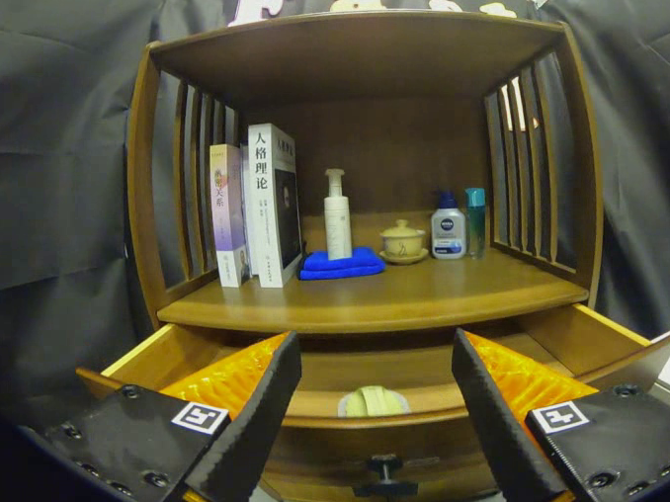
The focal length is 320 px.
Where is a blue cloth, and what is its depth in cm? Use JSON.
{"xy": [320, 268], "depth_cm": 49.0}
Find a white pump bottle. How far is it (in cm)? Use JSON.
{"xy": [333, 204], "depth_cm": 55.1}
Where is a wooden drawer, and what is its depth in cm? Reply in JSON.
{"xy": [566, 337], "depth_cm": 32.5}
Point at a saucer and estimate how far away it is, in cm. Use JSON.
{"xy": [390, 258], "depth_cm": 55.3}
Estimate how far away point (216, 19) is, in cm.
88.8
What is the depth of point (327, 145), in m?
0.650
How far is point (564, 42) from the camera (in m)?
0.321
